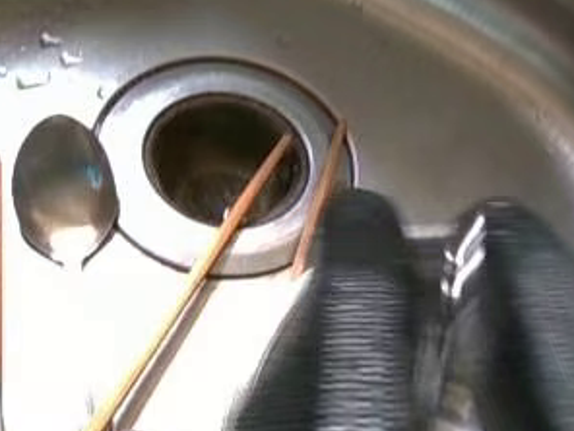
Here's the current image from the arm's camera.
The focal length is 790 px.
Query: What's the depth to point [514, 150]?
Result: 13.2 in
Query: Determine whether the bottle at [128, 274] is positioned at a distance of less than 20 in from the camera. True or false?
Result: not in the image
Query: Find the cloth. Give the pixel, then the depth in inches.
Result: no cloth in this image
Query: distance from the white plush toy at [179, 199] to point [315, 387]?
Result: no white plush toy in this image
Query: distance from camera to point [474, 117]?
Result: 13.5 in
Query: Camera-to-drain at [220, 156] range?
Result: 13.1 in
